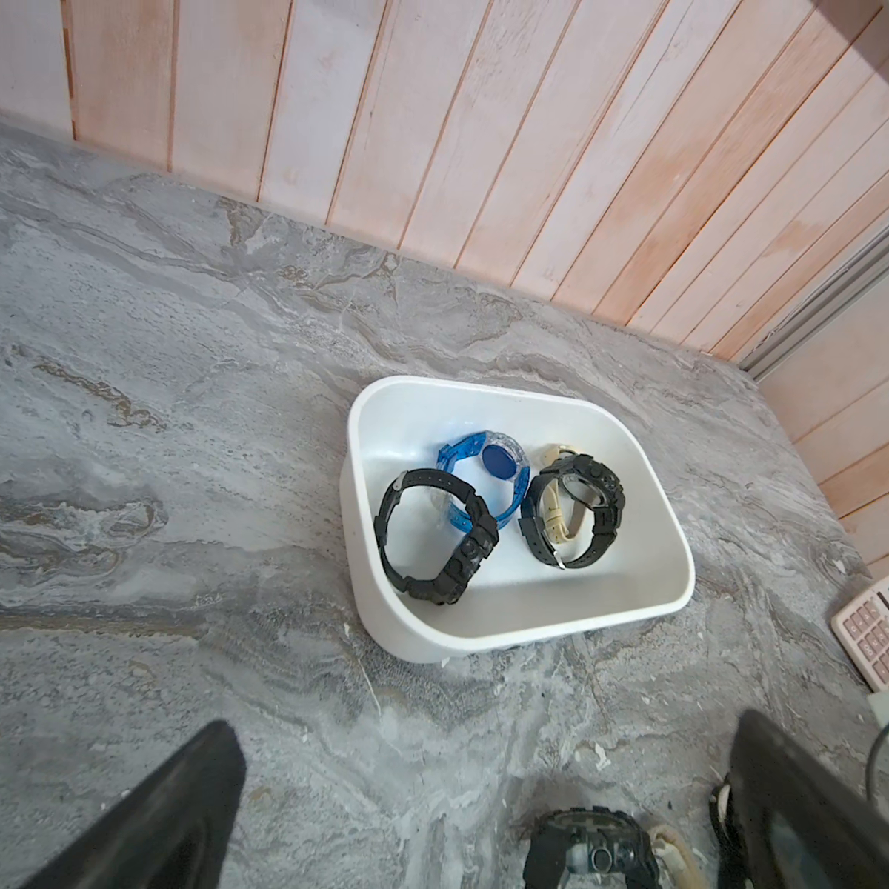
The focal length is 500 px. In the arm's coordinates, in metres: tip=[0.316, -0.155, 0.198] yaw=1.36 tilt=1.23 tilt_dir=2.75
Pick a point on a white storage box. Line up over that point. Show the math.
White storage box: at (525, 600)
Going straight down, the gripper lands at: (292, 839)
Error right in the image ≈ 0.122 m
Error up in the image ≈ 0.129 m
Image right, in the arm's axes = (cos(yaw), sin(yaw)) = (cos(1.36), sin(1.36)) = (0.209, 0.978)
Image up, in the arm's axes = (-sin(yaw), cos(yaw)) = (-0.978, 0.209)
Move = error right × image right + error up × image up = 0.122 × (0.209, 0.978) + 0.129 × (-0.978, 0.209) = (-0.101, 0.146) m
Goal = tip + move = (0.316, -0.155) + (-0.101, 0.146) = (0.215, -0.009) m
Length of the move = √((-0.101)² + 0.146²) = 0.178 m
Lined up already (within 0.02 m)? 0.178 ≥ 0.02, so no
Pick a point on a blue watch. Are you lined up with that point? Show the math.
Blue watch: at (495, 449)
Going straight down, the gripper lands at: (292, 839)
Error right in the image ≈ 0.083 m
Error up in the image ≈ 0.216 m
Image right, in the arm's axes = (cos(yaw), sin(yaw)) = (cos(1.36), sin(1.36)) = (0.209, 0.978)
Image up, in the arm's axes = (-sin(yaw), cos(yaw)) = (-0.978, 0.209)
Move = error right × image right + error up × image up = 0.083 × (0.209, 0.978) + 0.216 × (-0.978, 0.209) = (-0.194, 0.126) m
Goal = tip + move = (0.316, -0.155) + (-0.194, 0.126) = (0.122, -0.029) m
Length of the move = √((-0.194)² + 0.126²) = 0.231 m
Lined up (within 0.02 m)? 0.231 ≥ 0.02, so no
